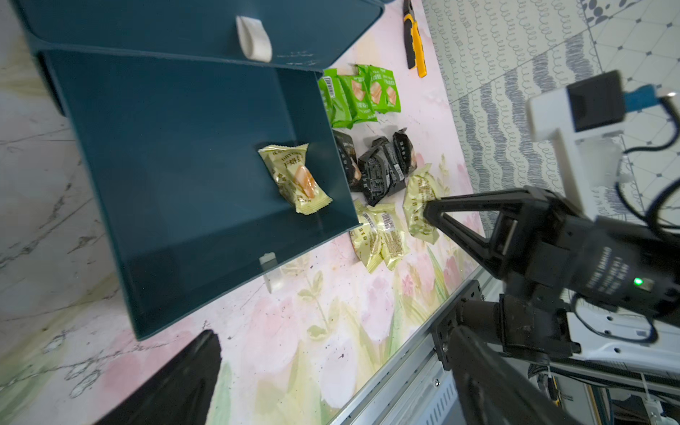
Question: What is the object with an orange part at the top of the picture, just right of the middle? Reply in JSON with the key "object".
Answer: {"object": "hand tool with black and orange handles"}

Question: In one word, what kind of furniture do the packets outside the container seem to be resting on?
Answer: Table

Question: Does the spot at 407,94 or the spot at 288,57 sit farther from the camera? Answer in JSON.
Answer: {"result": "spot at 407,94"}

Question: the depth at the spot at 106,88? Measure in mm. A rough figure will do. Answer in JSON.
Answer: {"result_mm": 175}

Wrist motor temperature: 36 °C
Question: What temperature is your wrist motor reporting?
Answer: My wrist motor is reporting 36 °C.

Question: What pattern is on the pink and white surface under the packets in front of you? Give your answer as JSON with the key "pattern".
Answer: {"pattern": "floral"}

